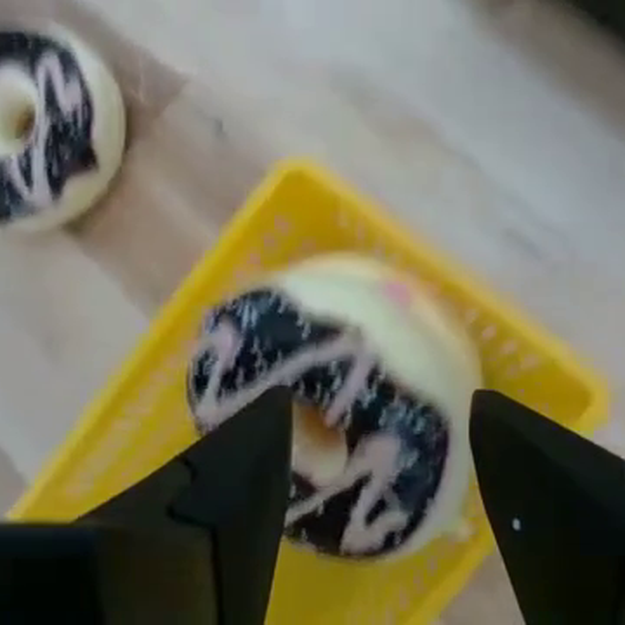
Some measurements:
Q1. is the yellow basket seen at column 304, row 217 more right than the gripper fingers
Write 1 for yes and 0 for no.
A1. 0

Q2. I need to know whether the chocolate doughnut seen at column 26, row 110 is less than 10 cm from the hand's fingertips. Write 1 for yes and 0 for no.
A2. 0

Q3. Tell me whether the yellow basket seen at column 304, row 217 is above or below the gripper axis in the wrist view, and how far. (in cm)
A3. 2.3 up

Q4. The yellow basket seen at column 304, row 217 — how far ahead of the fingertips along the approach axis (cm)?
A4. 7.7

